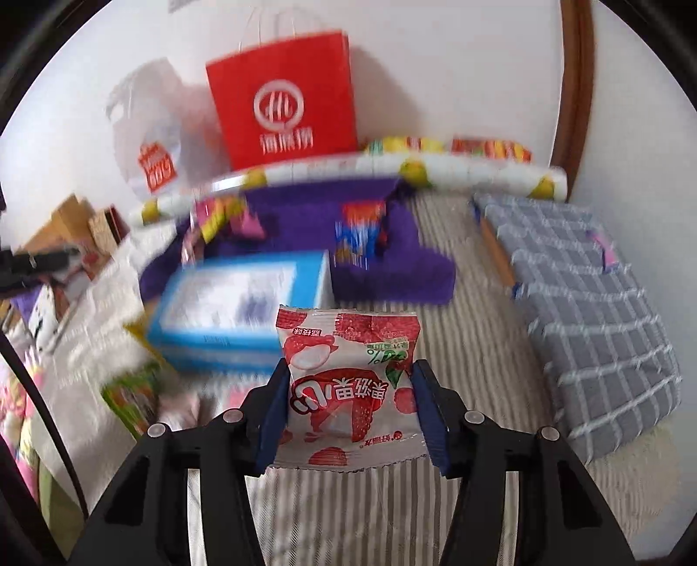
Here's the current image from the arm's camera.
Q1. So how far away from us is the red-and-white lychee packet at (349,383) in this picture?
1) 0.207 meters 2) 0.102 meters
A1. 2

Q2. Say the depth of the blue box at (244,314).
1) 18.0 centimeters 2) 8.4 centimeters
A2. 1

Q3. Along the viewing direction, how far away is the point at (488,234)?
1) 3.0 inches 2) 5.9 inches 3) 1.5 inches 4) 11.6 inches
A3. 4

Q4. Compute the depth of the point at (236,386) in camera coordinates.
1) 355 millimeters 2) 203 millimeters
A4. 2

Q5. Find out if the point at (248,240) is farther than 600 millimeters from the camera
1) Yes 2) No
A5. 2

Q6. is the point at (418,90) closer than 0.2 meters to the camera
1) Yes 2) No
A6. 2

